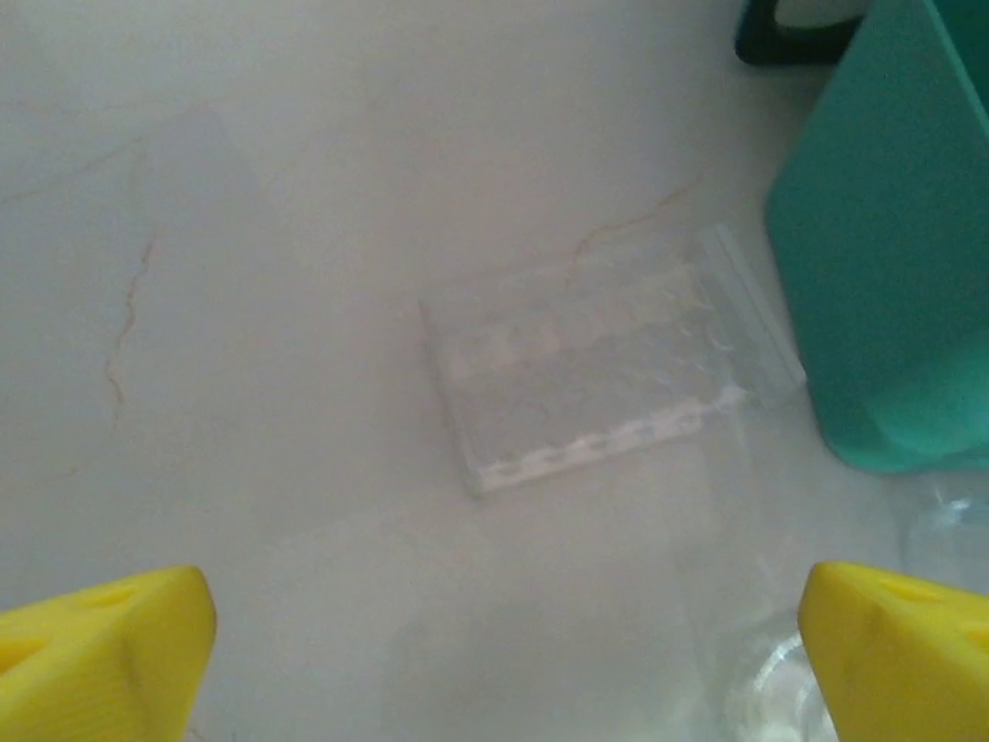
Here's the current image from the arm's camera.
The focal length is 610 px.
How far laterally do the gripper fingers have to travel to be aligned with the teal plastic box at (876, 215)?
Should be 127 mm right.

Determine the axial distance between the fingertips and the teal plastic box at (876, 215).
The teal plastic box at (876, 215): 138 mm.

